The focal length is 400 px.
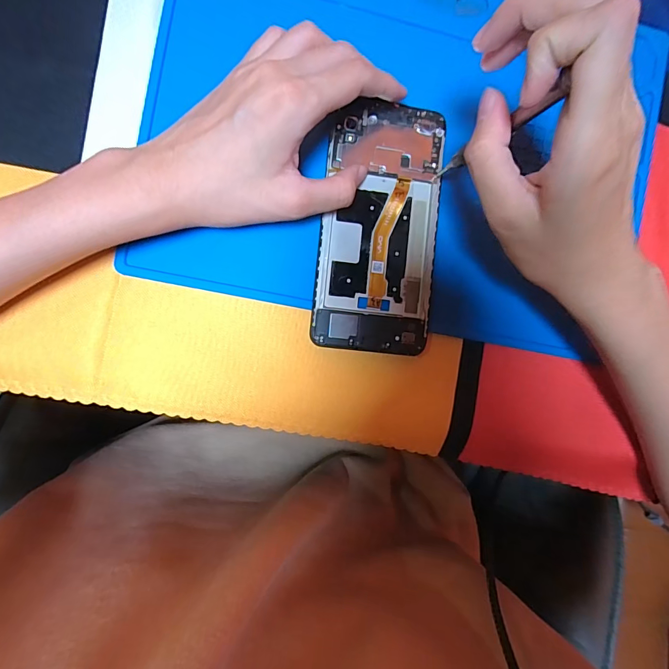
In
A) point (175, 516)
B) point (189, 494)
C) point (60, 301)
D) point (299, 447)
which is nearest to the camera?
point (60, 301)

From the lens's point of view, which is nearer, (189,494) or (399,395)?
(399,395)

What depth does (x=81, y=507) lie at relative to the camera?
0.26m

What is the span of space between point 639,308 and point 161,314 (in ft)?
0.84

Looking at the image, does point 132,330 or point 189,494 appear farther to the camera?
point 189,494

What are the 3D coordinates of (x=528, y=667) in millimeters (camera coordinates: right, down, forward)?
(106, 183, 219)

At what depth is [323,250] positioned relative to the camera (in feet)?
0.78

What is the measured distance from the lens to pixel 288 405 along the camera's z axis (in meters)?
0.24

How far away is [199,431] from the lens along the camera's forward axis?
0.36 meters

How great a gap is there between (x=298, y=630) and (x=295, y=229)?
22.1cm

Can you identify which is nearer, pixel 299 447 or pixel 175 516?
pixel 175 516

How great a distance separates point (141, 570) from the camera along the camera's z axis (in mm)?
214

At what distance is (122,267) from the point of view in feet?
0.75

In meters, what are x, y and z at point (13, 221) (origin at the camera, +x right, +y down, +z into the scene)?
(-0.146, -0.052, 0.181)

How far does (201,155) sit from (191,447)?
24.7 centimetres

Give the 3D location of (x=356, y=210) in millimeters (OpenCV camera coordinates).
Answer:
(14, -75, 242)

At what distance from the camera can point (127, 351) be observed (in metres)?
0.23

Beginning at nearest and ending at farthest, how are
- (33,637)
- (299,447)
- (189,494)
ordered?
1. (33,637)
2. (189,494)
3. (299,447)

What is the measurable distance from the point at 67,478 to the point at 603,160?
0.36m

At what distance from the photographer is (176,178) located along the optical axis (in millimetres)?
191

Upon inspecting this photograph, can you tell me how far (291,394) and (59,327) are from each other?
13.7 cm

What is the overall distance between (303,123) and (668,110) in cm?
25.7

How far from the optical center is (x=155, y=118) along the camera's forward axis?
0.762 feet
